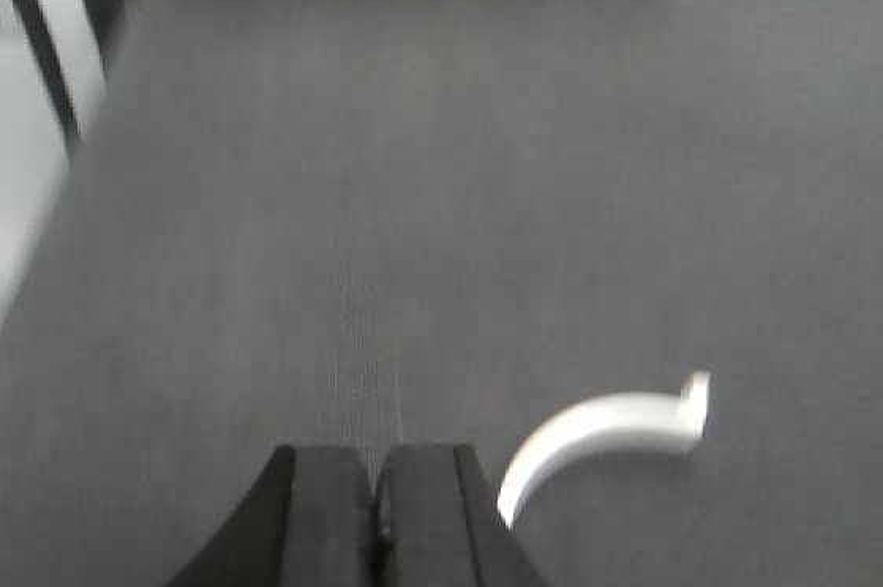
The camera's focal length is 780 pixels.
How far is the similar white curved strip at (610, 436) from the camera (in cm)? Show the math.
Real size ≈ 11.8 cm
Edges: (502, 482), (709, 395)
Size in pixels = √((709 − 502)² + (482 − 395)²) = 225 px
Depth = focal length × real size ÷ size in pixels = 780 × 11.8 ÷ 225 = 40.9 cm
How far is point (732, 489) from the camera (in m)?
0.382
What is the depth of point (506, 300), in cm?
47.1
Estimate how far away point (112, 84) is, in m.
0.654
